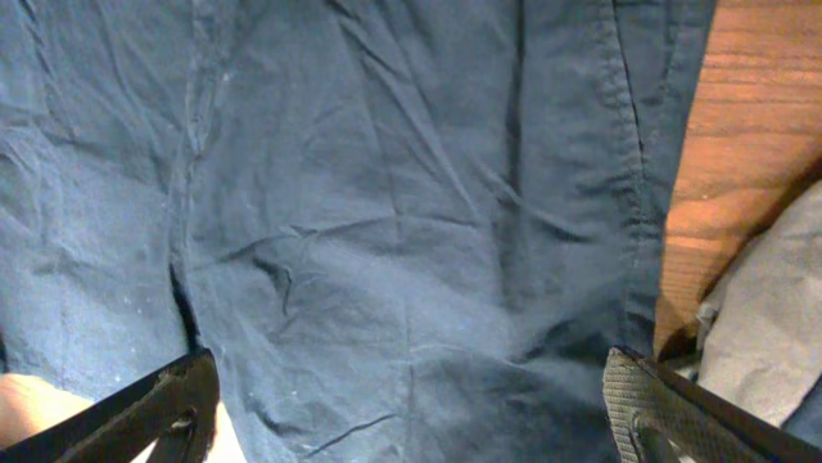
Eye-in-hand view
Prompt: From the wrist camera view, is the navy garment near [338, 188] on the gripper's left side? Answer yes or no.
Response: Yes

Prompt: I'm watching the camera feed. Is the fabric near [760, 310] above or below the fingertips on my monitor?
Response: Above

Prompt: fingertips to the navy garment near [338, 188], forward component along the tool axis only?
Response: 16.2 cm

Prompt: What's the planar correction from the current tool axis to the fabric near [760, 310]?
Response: Right 16.0 cm; down 4.0 cm

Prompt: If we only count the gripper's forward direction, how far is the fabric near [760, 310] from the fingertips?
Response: 8.5 cm

